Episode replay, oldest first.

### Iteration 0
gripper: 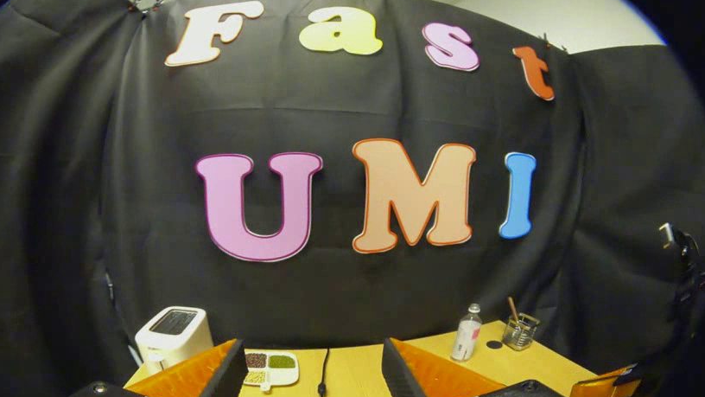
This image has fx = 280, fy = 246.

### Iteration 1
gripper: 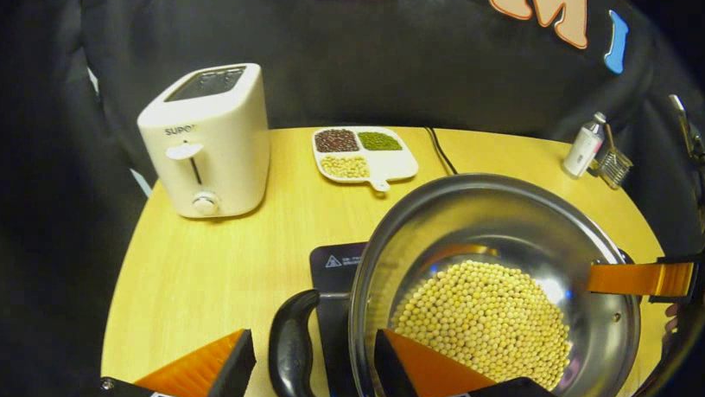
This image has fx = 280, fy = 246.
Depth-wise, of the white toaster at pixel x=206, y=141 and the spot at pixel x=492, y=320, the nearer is the spot at pixel x=492, y=320.
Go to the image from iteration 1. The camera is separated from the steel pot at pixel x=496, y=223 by 216 millimeters.
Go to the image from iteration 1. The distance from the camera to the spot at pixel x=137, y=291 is 207 millimeters.
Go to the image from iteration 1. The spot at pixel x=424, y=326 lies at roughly 177 millimeters from the camera.
